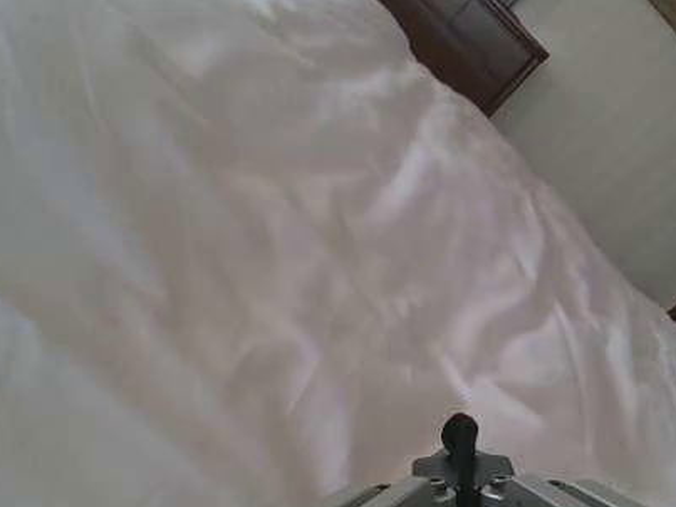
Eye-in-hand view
Operator: how far is pixel x=433, y=269 from pixel x=274, y=133 in real life
Robot: 6.3 inches.
Operator: Is pixel x=675, y=291 nearer than 210 inches to the camera or not?
Robot: Yep.
Operator: Need depth of pixel x=462, y=37 from the camera.
Robot: 111.2 inches.
Operator: Work out which of pixel x=353, y=232 and pixel x=650, y=229 is closer to the camera.
Robot: Pixel x=353, y=232.
Operator: Pixel x=37, y=128 and pixel x=433, y=269: how much farther off is the second one?
Robot: 10.6 inches.
Operator: How much distance separates the camera from pixel x=274, y=133?
Robot: 17.8 inches.
Operator: What is the true 3D distance from pixel x=650, y=229 to pixel x=37, y=128?
Robot: 142.1 inches.
